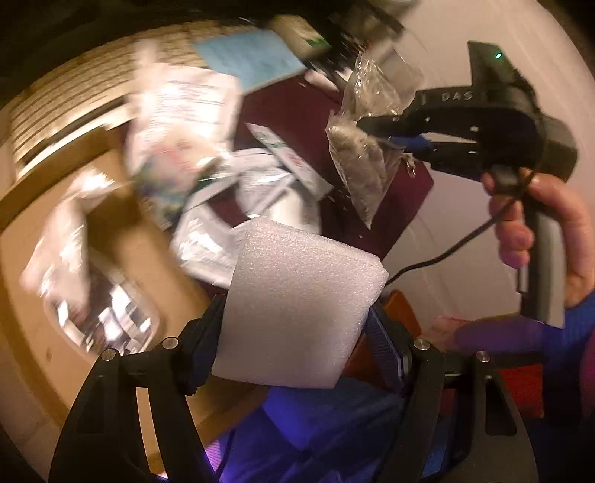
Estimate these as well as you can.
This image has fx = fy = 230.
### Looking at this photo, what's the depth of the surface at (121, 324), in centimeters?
The surface at (121, 324) sits about 14.4 centimeters away.

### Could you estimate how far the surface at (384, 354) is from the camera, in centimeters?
7.8 centimeters from the camera.

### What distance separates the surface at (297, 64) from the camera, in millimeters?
The depth is 304 millimeters.

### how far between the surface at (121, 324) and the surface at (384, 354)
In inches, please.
Close to 7.7 inches.

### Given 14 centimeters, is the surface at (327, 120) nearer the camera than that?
nope

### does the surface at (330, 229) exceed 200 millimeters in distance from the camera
yep

